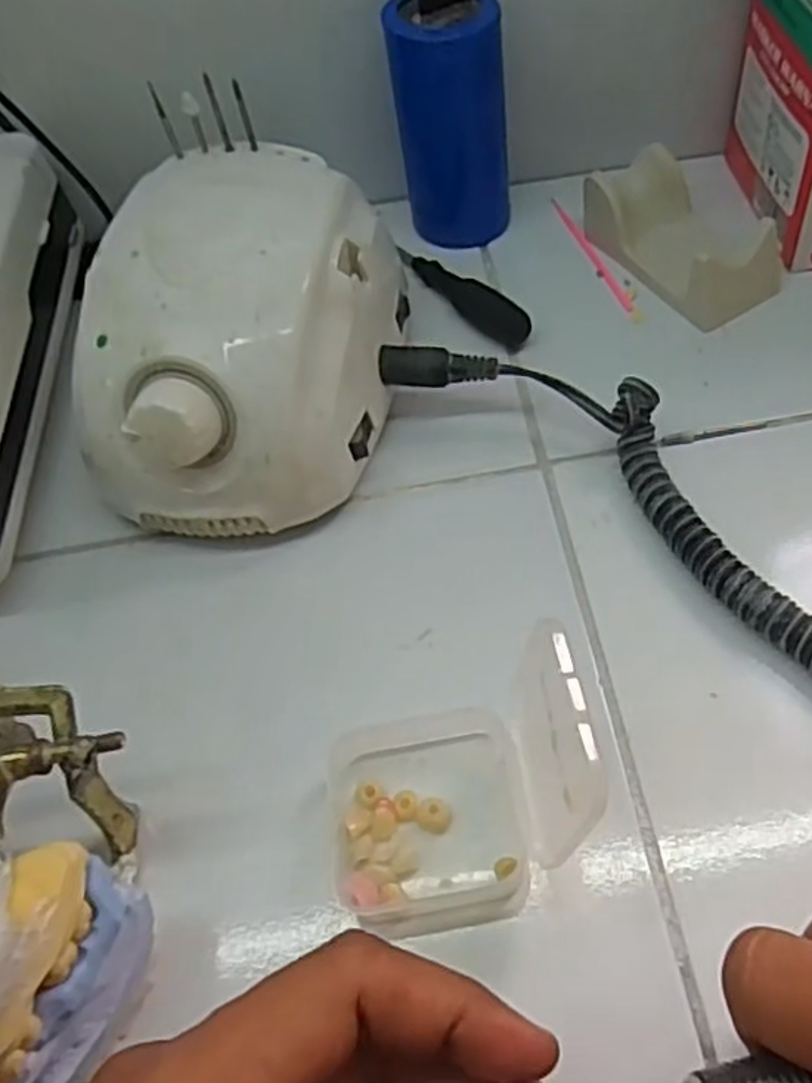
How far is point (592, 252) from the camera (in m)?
0.428
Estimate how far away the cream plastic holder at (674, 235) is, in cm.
40.8
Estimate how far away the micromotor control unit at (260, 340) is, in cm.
33.3
